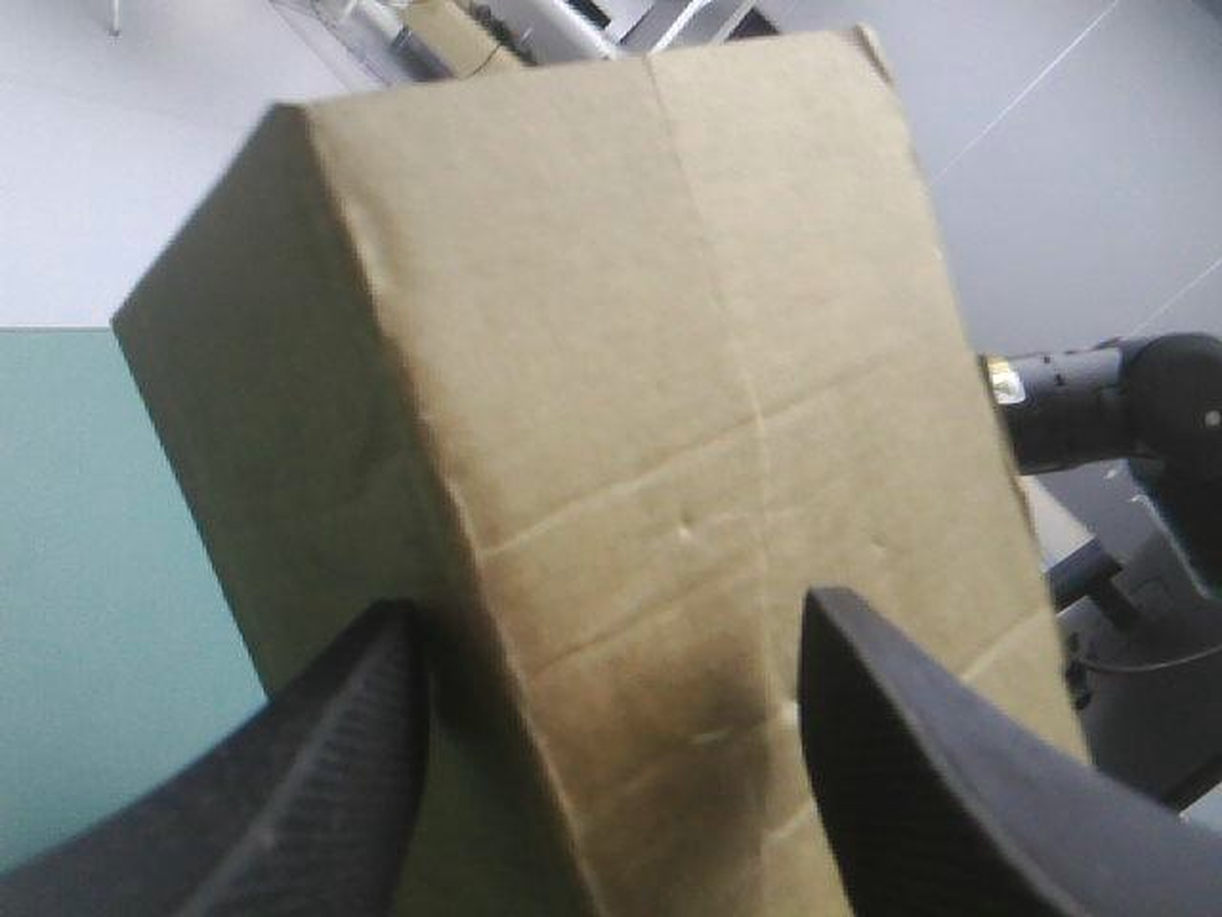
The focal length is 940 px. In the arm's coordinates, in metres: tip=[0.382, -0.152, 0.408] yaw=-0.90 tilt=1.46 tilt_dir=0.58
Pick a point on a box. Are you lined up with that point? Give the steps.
Box: pixel (583, 358)
Going straight down, the gripper lands at: (615, 658)
Error right in the picture: about -0.025 m
Error up in the picture: about 0.017 m
Picture right, in the arm's axes = (cos(yaw), sin(yaw)) = (cos(-0.90), sin(-0.90)) = (0.622, -0.783)
Picture up, in the arm's axes = (-sin(yaw), cos(yaw)) = (0.783, 0.622)
Move = error right * picture right + error up * picture up = -0.025 * (0.622, -0.783) + 0.017 * (0.783, 0.622) = (-0.002, 0.030) m
Target = tip + move = (0.382, -0.152) + (-0.002, 0.030) = (0.380, -0.122) m
Length of the move = sqrt((-0.002)^2 + 0.030^2) = 0.030 m
Lined up (within 0.02 m)? 0.030 >= 0.02, so no
